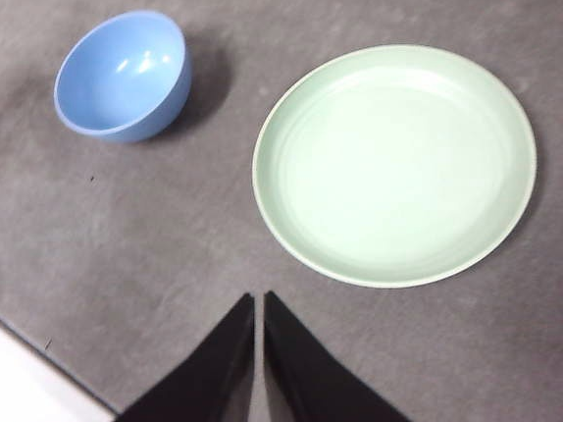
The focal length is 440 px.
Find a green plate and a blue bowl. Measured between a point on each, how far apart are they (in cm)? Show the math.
Green plate: at (396, 155), depth ~ 35.0 cm
Blue bowl: at (124, 79), depth ~ 46.2 cm
Gap across the image ~ 26.5 cm
Depth gap = 46.2 - 35.0 = 11.2 cm
Distance = sqrt(gap across the image**2 + depth gap**2) = sqrt(26.5**2 + 11.2**2) = 28.8 cm
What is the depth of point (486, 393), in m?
0.278
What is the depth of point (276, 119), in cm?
37.6
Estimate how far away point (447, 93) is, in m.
0.352
